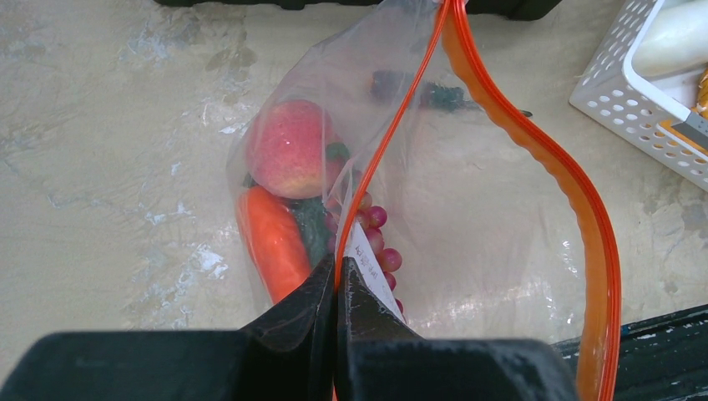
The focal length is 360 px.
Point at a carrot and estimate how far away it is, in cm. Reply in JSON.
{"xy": [269, 230], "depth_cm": 26.5}
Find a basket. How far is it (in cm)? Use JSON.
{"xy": [635, 104], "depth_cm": 30.0}
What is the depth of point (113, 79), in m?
0.331
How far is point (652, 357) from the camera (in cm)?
34.0
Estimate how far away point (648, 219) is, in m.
0.354
